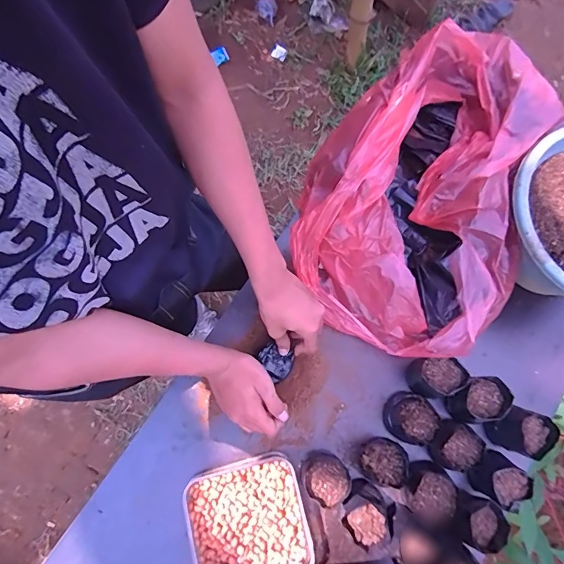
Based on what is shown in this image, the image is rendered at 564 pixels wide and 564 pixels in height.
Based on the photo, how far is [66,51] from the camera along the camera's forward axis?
0.23m

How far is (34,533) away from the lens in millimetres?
1262

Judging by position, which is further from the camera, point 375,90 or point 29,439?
point 29,439

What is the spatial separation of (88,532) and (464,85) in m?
0.82

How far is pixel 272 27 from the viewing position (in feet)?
5.26

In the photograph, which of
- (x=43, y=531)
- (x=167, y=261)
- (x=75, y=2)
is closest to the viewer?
(x=75, y=2)

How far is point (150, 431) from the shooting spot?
0.60 metres

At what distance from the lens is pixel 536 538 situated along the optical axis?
3.229 ft

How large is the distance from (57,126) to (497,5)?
202.3 centimetres

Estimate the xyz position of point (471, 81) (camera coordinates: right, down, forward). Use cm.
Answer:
(27.4, -28.9, 61.0)

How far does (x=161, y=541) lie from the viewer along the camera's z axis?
0.58 metres

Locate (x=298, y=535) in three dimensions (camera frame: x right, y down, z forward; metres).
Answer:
(0.022, 0.341, 0.567)

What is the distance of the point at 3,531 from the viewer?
1.27 meters

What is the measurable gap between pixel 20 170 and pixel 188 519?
1.624 feet

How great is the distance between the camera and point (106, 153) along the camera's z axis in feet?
0.94

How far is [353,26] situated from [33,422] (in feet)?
5.64

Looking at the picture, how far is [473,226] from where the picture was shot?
1.820ft

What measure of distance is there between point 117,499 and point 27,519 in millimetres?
963

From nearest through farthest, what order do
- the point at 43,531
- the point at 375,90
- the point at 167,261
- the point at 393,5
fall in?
1. the point at 167,261
2. the point at 375,90
3. the point at 43,531
4. the point at 393,5

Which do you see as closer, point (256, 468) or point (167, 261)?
point (167, 261)

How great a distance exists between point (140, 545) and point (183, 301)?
1.109ft

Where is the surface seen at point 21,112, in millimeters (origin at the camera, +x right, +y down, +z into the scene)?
(-144, -94, 233)
